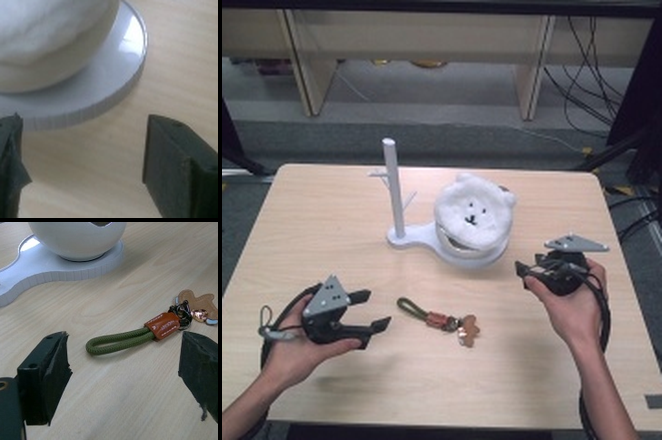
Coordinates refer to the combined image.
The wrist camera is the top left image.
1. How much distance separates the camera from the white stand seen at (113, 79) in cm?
Roughly 24.5 cm
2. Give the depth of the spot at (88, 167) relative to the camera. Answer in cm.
Roughly 21.2 cm
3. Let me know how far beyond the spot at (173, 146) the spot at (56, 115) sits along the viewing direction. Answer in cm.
Roughly 13.6 cm
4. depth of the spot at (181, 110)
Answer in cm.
Roughly 24.9 cm
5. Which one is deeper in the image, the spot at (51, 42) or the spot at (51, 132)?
The spot at (51, 132)
